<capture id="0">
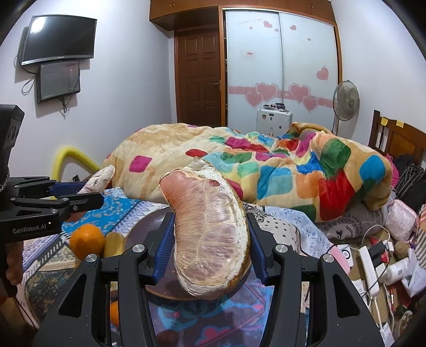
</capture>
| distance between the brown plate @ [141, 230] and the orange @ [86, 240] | 0.10 meters. |
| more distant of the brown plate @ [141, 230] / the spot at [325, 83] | The spot at [325, 83]. |
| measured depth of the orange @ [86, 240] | 0.18 meters. |
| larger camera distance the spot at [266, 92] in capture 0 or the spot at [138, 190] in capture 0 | The spot at [266, 92] in capture 0. |
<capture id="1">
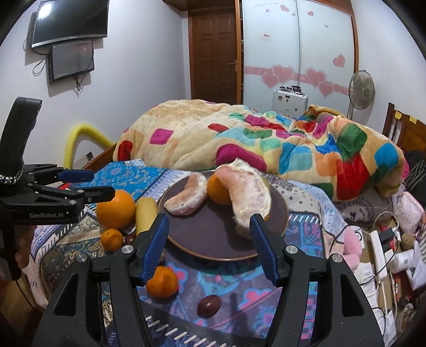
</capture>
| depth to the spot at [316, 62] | 1.24 meters. |
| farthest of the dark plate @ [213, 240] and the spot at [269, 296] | The dark plate @ [213, 240]. |
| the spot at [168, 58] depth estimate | 1.87 meters. |
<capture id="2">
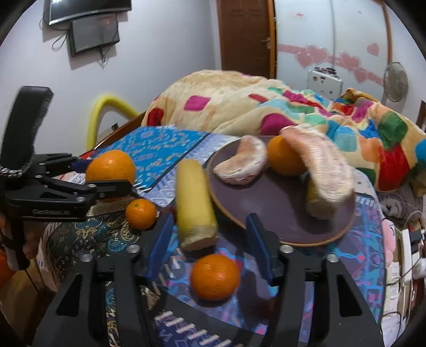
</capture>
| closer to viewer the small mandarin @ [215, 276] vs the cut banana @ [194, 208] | The small mandarin. |
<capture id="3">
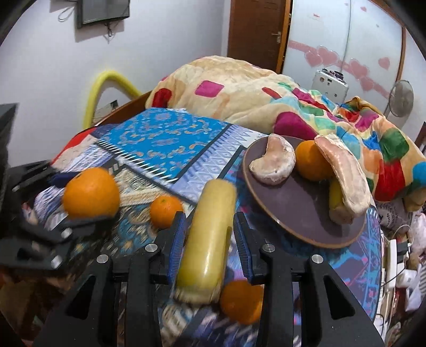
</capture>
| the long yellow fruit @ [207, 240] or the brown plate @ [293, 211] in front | The long yellow fruit. |
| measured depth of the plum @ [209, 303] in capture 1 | 0.13 meters. |
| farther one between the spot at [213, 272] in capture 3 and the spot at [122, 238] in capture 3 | The spot at [122, 238] in capture 3. |
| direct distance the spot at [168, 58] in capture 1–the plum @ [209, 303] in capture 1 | 2.58 meters. |
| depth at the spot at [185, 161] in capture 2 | 0.19 meters. |
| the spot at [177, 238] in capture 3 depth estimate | 0.09 meters. |
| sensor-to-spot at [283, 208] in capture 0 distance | 0.42 meters. |
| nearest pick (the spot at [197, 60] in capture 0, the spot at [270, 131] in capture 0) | The spot at [270, 131] in capture 0. |
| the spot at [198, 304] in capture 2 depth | 0.10 meters. |
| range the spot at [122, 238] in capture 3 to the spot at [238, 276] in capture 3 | 0.11 meters. |
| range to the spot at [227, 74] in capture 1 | 2.21 meters. |
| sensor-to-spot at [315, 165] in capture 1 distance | 0.44 meters. |
